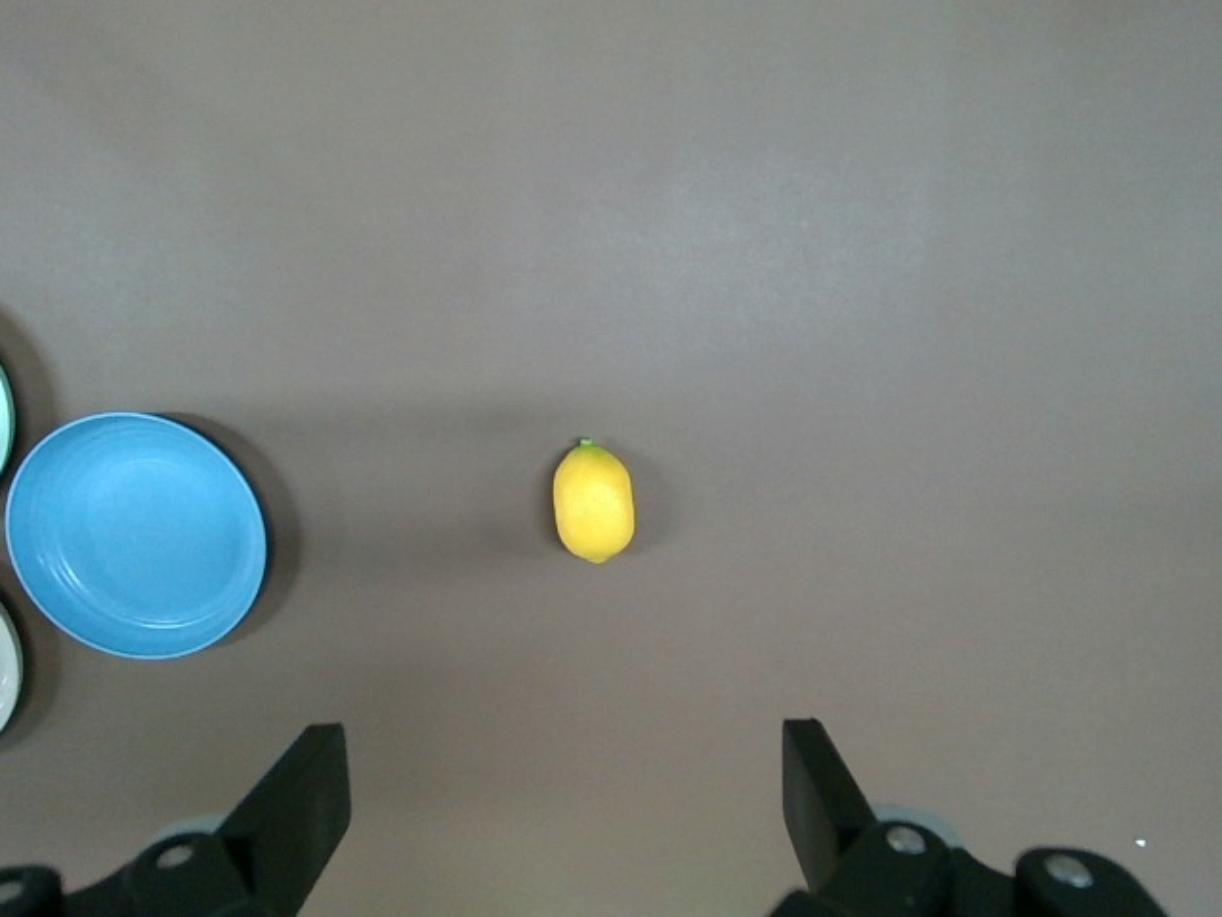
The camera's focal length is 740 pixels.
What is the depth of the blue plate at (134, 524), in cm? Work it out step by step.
Real size ≈ 19.6 cm
Edges: (136, 415), (136, 658)
Apparent size = 658 - 415 = 243 px
Depth = focal length × real size / apparent size = 740 × 19.6 / 243 = 59.7 cm
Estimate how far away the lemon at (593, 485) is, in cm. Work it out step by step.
Real size ≈ 8.9 cm
Edges: (593, 442), (593, 562)
Apparent size = 562 - 442 = 120 px
Depth = focal length × real size / apparent size = 740 × 8.9 / 120 = 54.9 cm
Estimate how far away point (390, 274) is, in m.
0.557
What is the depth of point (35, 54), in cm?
52.7
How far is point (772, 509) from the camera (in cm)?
59.2
